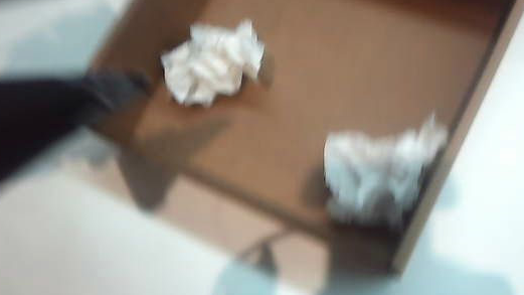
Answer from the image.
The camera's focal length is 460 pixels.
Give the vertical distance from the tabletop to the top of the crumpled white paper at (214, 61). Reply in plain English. Its top is 4.0 cm up.
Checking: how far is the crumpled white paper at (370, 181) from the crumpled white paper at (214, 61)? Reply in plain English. ~11.8 cm
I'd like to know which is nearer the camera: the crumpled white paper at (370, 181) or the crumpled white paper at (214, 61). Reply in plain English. Pretty sure it's the crumpled white paper at (370, 181).
